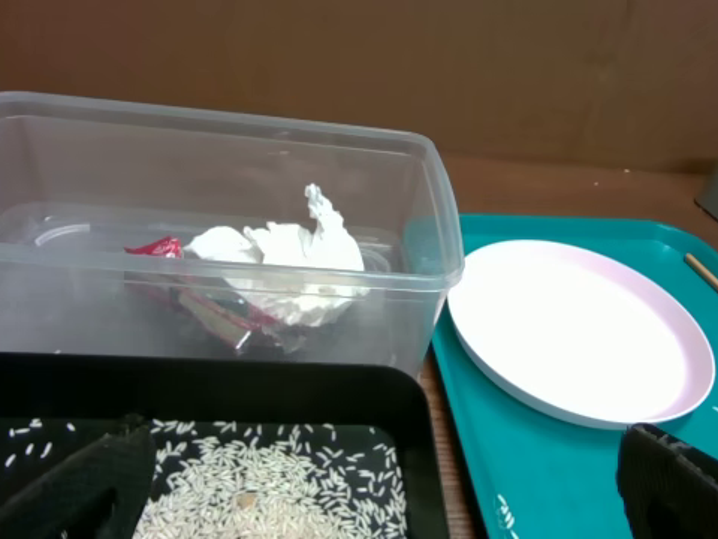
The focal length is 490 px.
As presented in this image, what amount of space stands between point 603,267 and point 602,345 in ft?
0.278

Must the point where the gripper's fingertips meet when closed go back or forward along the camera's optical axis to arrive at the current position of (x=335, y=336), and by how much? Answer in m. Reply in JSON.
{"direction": "forward", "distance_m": 0.158}

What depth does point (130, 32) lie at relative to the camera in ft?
1.750

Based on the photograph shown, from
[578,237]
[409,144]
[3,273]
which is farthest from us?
[578,237]

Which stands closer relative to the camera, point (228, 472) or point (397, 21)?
point (228, 472)

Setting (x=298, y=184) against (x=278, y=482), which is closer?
(x=278, y=482)

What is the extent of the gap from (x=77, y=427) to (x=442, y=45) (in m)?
0.494

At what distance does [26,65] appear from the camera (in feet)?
1.826

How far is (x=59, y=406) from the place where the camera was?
0.858 ft

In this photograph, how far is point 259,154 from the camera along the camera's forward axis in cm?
37.1

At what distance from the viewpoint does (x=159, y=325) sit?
250 mm

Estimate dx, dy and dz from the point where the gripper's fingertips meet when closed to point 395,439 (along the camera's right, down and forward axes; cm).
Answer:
(1.6, 6.0, 17.4)

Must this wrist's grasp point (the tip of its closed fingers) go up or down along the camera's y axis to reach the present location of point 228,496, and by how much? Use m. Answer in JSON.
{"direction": "down", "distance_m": 0.076}

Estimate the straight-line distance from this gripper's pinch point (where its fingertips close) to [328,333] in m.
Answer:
0.158

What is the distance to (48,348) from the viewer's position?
0.262 metres

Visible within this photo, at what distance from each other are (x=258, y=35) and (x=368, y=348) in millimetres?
420

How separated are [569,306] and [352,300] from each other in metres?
0.218

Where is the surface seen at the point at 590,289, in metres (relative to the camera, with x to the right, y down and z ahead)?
(0.191, 0.017, 0.389)

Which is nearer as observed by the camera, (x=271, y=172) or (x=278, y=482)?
(x=278, y=482)

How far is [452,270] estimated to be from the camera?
233mm

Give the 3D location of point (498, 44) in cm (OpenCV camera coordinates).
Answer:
(15.7, -25.3, 53.6)

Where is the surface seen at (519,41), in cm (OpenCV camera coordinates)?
(18.1, -25.6, 53.3)

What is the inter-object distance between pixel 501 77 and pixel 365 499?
491 millimetres

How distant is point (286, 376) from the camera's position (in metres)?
0.257

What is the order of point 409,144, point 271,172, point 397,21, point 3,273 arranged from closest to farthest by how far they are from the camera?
point 3,273, point 409,144, point 271,172, point 397,21

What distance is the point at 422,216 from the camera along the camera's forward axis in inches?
12.78

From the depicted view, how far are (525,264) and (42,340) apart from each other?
338 millimetres
